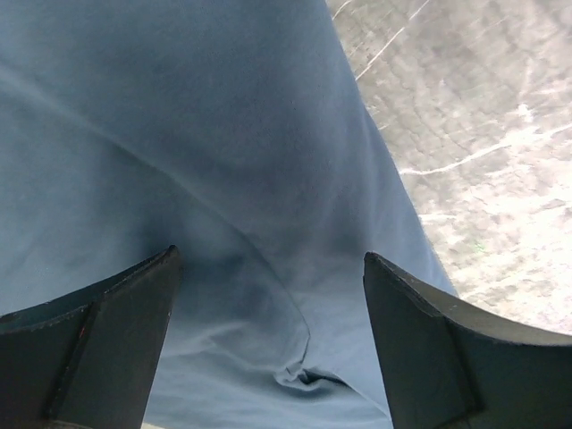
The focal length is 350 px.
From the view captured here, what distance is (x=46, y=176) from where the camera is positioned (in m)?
0.129

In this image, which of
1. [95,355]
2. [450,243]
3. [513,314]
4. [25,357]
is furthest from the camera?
[513,314]

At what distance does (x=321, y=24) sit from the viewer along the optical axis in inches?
4.42

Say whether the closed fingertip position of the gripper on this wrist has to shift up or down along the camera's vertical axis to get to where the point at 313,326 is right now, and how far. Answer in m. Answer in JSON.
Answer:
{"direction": "down", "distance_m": 0.047}

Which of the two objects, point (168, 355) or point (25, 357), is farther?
point (168, 355)

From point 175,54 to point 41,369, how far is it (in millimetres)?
92

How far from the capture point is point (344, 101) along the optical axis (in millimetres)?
131

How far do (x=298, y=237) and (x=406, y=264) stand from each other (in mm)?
75

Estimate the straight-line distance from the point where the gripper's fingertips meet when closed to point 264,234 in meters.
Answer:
0.012

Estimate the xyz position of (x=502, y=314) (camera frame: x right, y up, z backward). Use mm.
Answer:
(176, -78, -279)

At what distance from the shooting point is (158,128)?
12.1 centimetres

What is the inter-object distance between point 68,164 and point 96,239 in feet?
0.116

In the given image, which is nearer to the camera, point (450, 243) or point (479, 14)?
point (479, 14)

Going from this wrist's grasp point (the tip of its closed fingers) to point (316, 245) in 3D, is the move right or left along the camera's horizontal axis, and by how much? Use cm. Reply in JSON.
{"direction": "right", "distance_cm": 2.1}

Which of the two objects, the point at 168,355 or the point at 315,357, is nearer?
the point at 168,355

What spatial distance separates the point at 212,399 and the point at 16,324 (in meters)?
0.206

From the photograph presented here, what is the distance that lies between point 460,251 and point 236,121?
0.167 metres

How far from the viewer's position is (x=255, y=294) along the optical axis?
17.7cm

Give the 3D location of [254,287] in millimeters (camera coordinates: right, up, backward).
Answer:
(-15, -35, -174)

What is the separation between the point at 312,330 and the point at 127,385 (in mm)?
123

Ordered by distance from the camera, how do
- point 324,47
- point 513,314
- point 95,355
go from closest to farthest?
point 95,355
point 324,47
point 513,314

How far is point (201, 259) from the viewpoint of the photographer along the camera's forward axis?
0.527ft

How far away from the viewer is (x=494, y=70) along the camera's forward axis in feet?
0.475

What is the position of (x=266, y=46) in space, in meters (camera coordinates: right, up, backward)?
(-0.006, 0.054, -0.110)

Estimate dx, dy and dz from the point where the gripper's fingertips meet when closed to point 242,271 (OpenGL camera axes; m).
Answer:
(-0.014, -0.008, -0.018)

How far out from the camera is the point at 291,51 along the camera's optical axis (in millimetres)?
113

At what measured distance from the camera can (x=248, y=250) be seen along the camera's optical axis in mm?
162
